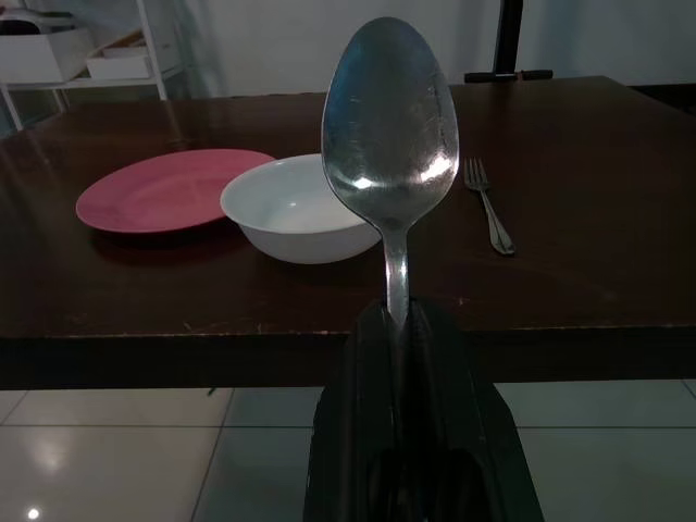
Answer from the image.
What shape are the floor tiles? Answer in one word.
Rectangular
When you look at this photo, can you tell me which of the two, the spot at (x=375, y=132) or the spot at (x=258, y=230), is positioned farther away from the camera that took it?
The spot at (x=258, y=230)
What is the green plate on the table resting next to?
The plate is pink rather than green, and it is next to a white bowl.
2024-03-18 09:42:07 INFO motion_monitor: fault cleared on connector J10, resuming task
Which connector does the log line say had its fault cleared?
The log line says the fault was cleared on connector J10.
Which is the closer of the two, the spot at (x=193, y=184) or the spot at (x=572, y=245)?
The spot at (x=572, y=245)
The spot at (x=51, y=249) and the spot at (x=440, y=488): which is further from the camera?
The spot at (x=51, y=249)
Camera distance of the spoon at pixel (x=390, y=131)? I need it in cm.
12.8 centimeters
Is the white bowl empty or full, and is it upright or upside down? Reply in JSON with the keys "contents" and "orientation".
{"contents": "empty", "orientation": "upright"}
